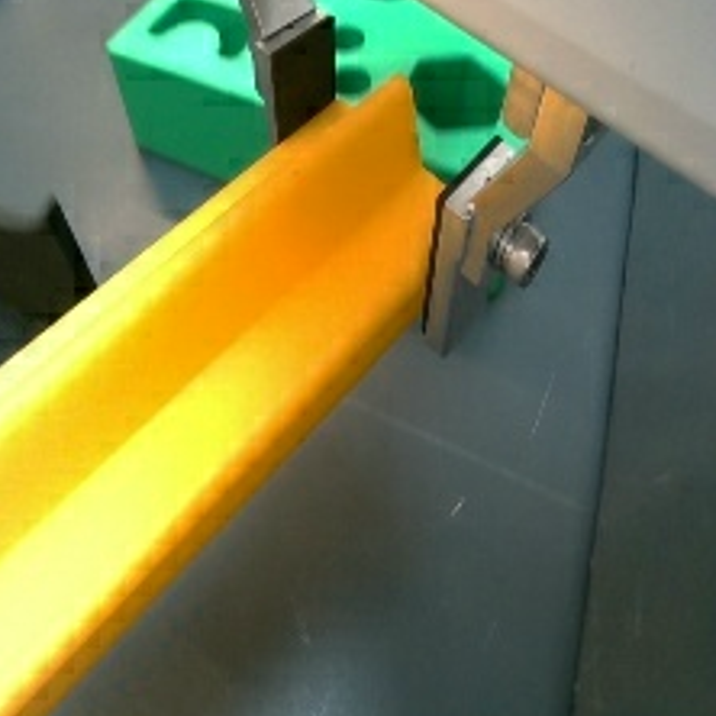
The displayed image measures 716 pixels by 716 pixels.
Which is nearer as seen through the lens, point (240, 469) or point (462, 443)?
point (240, 469)

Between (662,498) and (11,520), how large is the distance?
0.643ft

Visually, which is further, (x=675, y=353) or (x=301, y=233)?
(x=675, y=353)

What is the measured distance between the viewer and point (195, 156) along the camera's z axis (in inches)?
11.35

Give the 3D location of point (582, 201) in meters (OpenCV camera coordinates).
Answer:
(0.126, -0.066, 0.282)

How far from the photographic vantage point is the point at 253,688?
0.175 metres

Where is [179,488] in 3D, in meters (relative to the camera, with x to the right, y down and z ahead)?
(-0.043, 0.023, 0.119)

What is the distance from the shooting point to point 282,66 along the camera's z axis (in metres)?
0.142

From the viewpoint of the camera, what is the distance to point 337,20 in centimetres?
27.7

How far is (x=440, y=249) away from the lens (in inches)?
4.97

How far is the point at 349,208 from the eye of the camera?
150 mm

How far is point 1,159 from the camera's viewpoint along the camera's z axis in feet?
0.999

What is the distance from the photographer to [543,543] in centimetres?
19.7

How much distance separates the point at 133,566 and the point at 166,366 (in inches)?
1.41

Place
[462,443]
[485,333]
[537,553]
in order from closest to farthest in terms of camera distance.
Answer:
[537,553]
[462,443]
[485,333]

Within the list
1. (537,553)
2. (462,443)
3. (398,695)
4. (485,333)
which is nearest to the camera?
(398,695)

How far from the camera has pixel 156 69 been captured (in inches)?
10.26

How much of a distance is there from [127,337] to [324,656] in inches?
4.39

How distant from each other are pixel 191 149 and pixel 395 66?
0.121 meters

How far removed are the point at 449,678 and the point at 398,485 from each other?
0.186 ft

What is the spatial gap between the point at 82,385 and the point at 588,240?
24.8cm

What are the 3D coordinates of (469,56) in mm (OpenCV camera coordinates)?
(58, -119, 260)
